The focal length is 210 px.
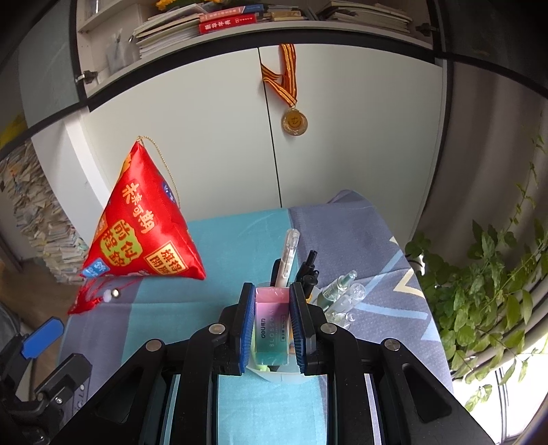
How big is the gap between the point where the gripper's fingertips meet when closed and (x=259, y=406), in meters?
0.14

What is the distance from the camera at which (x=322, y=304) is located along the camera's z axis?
12.8 centimetres

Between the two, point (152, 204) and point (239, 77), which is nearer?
point (152, 204)

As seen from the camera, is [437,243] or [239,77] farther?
[437,243]

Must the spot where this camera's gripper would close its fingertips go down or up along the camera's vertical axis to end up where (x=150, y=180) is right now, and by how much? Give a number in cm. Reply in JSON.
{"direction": "up", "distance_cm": 10.7}

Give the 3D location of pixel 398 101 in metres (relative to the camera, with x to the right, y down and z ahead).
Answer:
(0.330, -0.347, 0.399)

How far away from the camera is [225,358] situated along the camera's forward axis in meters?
0.07

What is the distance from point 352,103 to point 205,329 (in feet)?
1.77

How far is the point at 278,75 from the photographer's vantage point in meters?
0.36

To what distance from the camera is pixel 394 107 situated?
0.41 meters

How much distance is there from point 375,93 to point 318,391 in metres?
0.59

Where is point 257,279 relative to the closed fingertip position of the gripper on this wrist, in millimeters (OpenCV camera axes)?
(-21, 24, 145)

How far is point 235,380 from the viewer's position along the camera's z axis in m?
0.18

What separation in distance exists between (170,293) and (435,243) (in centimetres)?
86.5

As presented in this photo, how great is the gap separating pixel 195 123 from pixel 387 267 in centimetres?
49.5

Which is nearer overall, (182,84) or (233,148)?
(182,84)

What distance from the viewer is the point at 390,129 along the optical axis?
1.496ft

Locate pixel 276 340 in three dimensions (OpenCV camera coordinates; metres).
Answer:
(0.003, 0.059, 0.107)

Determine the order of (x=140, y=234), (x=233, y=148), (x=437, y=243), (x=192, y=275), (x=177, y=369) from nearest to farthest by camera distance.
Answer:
(x=177, y=369), (x=140, y=234), (x=192, y=275), (x=233, y=148), (x=437, y=243)

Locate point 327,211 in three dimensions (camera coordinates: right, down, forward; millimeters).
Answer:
(98, -40, 359)

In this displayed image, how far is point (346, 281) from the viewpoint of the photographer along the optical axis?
116 mm

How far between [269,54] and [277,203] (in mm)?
408

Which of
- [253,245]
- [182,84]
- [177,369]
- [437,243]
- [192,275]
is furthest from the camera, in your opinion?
[437,243]

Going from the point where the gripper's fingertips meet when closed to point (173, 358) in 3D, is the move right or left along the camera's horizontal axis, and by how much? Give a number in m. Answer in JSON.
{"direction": "left", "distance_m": 0.038}

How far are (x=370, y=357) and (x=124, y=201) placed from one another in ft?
0.93

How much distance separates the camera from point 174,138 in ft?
1.49

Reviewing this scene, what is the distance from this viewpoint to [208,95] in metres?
0.39
